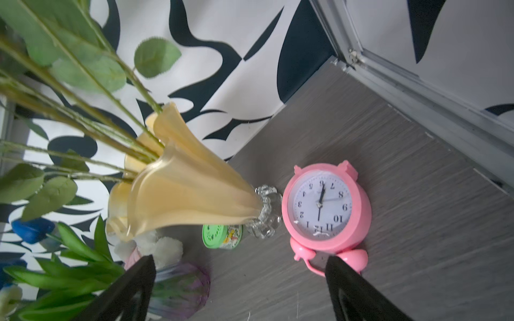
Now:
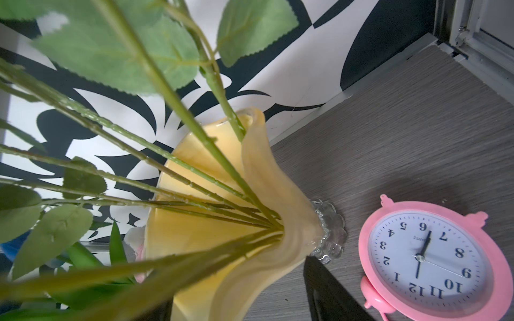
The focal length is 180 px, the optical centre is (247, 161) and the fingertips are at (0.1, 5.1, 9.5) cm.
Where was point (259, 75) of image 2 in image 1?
[214, 98]
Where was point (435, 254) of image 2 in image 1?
[328, 199]
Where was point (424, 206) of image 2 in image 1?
[318, 166]
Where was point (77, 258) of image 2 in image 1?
[66, 238]
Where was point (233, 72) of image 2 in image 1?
[194, 97]
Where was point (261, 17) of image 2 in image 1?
[165, 53]
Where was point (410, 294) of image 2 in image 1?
[315, 233]
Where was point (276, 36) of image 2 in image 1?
[173, 62]
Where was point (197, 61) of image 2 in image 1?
[124, 75]
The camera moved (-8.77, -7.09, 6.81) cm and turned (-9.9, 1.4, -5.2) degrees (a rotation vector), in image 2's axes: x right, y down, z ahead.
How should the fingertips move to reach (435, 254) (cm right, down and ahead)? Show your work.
Same point in image 1: (328, 199)
Lens distortion: small
Corrected for the turn = (328, 199) rotated by (9.9, -1.4, 5.2) degrees = (319, 174)
Disparity in x = 319 - 435 = -116 px
Pixels from centre = 319 - 247 = 72 px
Depth = (focal length * move right - pixels from centre * move ahead) / disparity = (180 * (-8.77) - 72 * 6.81) / (-116) = (-1578.6 - 490.32) / (-116) = -2068.92 / (-116) = 17.8 cm
Right of the camera: about 18.7 cm
Down from the camera: about 8.6 cm
Offset = (right, down, depth) - fingertips = (18.7, 8.6, 17.8) - (0.1, 5.1, 9.5) = (18.6, 3.5, 8.3) cm
Between the fingers? no
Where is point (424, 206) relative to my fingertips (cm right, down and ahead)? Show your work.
Same point in image 1: (318, 166)
Lens distortion: small
Corrected for the turn = (318, 166) rotated by (9.9, -1.4, 5.2) degrees = (314, 141)
Disparity in x = 314 - 424 = -110 px
Pixels from centre = 314 - 247 = 67 px
Depth = (focal length * move right - pixels from centre * move ahead) / disparity = (180 * (-8.77) - 67 * 6.81) / (-110) = (-1578.6 - 456.27) / (-110) = -2034.87 / (-110) = 18.5 cm
Right of the camera: about 18.3 cm
Down from the camera: about 4.3 cm
Offset = (right, down, depth) - fingertips = (18.3, 4.3, 18.5) - (0.1, 5.1, 9.5) = (18.2, -0.8, 9.0) cm
Between the fingers? no
